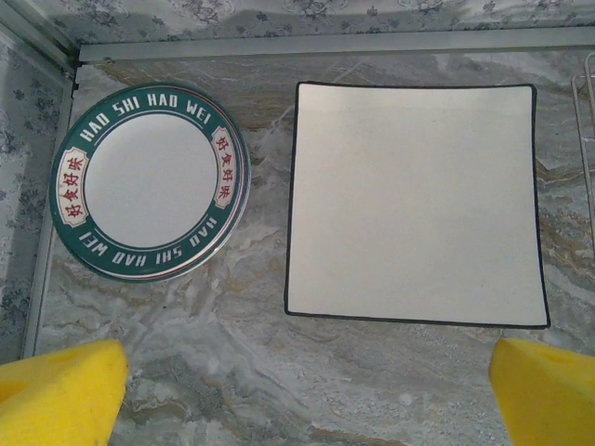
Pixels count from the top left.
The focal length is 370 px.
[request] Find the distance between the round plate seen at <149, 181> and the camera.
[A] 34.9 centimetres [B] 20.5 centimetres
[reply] [A] 34.9 centimetres
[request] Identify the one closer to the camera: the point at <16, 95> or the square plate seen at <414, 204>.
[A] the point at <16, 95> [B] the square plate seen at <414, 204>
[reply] [B] the square plate seen at <414, 204>
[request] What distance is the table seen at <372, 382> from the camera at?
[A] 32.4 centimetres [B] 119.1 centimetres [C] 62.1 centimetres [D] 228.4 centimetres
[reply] [A] 32.4 centimetres
